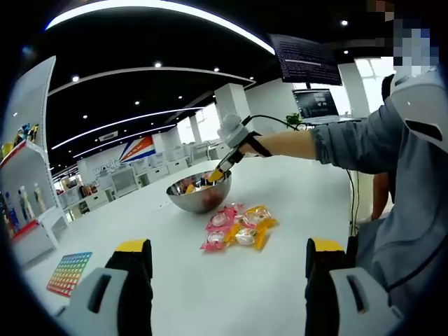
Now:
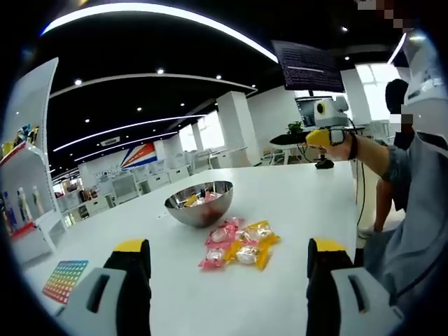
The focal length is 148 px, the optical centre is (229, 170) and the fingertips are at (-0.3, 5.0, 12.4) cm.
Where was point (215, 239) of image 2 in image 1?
[215, 223]
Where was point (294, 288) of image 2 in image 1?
[292, 272]
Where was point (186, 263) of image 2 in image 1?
[188, 247]
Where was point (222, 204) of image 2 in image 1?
[222, 191]
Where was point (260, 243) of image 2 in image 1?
[258, 226]
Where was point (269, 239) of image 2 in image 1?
[266, 222]
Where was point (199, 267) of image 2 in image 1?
[201, 250]
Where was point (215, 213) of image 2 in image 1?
[215, 199]
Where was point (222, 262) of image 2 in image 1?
[223, 244]
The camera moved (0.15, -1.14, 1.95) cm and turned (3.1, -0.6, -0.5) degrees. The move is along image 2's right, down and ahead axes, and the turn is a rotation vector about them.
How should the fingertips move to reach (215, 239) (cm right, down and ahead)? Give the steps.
Match in image 1: (215, 223)
Lens distortion: small
Corrected for the turn = (215, 223) rotated by (-3.1, 0.6, 0.5) degrees = (216, 232)
Disparity in y = 232 - 239 = -7 px, too small to triangulate
Depth ≈ 29.4 cm
Right of the camera ≈ -3.0 cm
Down from the camera ≈ 14.9 cm
From the fingertips = (right, down, depth) - fingertips = (-3.0, 14.9, 29.4) - (-0.3, 5.0, 12.4) = (-2.7, 9.9, 17.0) cm
Is that point where the fingertips would close? no
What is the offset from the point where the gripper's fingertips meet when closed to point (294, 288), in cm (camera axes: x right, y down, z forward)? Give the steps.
Match in image 1: (292, 272)
Lens distortion: too large to triangulate
Depth ≈ 14.1 cm
Right of the camera ≈ 9.0 cm
Down from the camera ≈ 16.4 cm
From the fingertips = (right, down, depth) - fingertips = (9.0, 16.4, 14.1) - (-0.3, 5.0, 12.4) = (9.3, 11.4, 1.7) cm
Is that point where the fingertips would close? no
